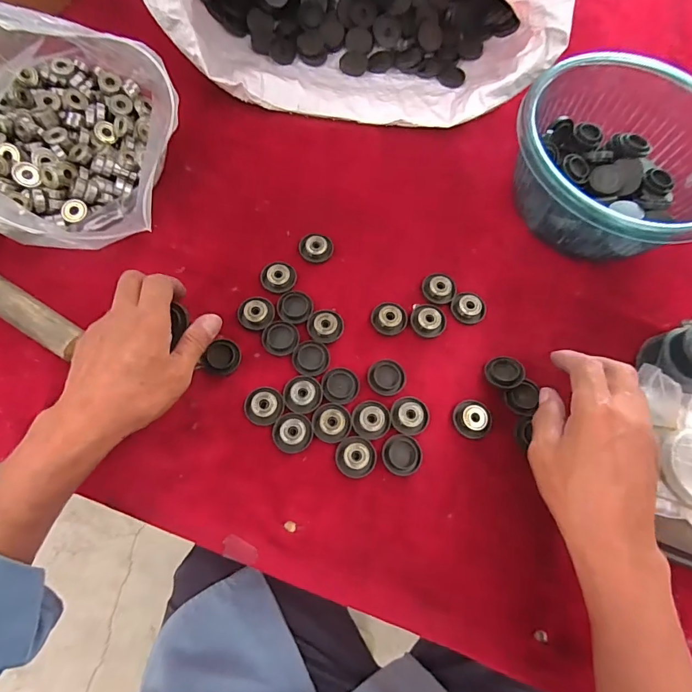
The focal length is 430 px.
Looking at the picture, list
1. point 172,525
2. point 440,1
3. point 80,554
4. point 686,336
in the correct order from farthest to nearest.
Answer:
point 80,554
point 440,1
point 686,336
point 172,525

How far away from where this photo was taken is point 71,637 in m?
0.913

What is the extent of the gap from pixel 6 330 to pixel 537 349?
1.573ft

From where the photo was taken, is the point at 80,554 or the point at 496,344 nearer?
the point at 496,344

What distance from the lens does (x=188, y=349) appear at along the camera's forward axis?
34.2cm

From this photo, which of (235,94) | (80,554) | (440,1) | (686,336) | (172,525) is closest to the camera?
(172,525)

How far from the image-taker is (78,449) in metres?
0.280

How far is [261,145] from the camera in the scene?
18.97 inches

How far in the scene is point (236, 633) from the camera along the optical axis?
1.435 ft

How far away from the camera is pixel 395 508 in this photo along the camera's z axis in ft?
1.153

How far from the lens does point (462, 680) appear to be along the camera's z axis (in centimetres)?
49.3

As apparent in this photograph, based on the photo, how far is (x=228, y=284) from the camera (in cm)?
41.6

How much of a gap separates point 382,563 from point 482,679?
0.290 m

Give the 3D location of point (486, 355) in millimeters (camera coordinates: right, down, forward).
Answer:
(133, 9, 404)

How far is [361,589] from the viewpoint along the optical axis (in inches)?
12.88

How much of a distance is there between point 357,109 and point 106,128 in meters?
0.263

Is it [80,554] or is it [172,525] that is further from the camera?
[80,554]

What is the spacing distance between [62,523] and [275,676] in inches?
29.11

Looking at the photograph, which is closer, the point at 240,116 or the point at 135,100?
the point at 135,100

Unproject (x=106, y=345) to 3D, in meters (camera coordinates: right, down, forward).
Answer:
(-0.173, -0.001, 0.309)

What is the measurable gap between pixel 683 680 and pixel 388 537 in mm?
191

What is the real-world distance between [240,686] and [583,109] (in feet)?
2.285

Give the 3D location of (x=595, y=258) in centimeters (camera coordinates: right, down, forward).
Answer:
(24.7, -8.7, 42.4)
